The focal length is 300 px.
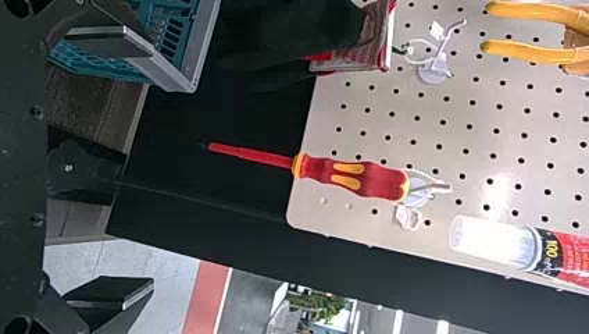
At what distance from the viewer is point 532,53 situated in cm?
25.8

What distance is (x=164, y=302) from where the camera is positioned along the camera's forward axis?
2.101 metres

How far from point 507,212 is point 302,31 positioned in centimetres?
29.4

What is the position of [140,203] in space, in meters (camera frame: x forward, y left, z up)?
(0.428, 0.226, -0.055)

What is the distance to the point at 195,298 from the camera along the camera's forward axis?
272.9cm

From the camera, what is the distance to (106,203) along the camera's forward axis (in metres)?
0.436

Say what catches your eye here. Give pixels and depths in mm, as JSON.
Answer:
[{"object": "red-labelled tube", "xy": [521, 247], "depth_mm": 228}]

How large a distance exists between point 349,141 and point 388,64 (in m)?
0.096

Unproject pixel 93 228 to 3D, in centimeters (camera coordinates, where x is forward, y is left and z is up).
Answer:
(43.9, 30.1, -9.3)

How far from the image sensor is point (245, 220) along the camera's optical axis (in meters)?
0.395

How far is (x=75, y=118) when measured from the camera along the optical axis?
0.392 metres

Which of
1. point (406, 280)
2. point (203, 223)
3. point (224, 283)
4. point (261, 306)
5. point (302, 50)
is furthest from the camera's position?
point (261, 306)

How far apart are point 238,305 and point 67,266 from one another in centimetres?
215.6

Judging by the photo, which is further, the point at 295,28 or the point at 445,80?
the point at 445,80

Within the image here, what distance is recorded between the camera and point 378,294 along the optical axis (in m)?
0.354

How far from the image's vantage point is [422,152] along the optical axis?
346 mm

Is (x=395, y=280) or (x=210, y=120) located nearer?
(x=395, y=280)

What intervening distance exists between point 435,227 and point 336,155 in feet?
0.445
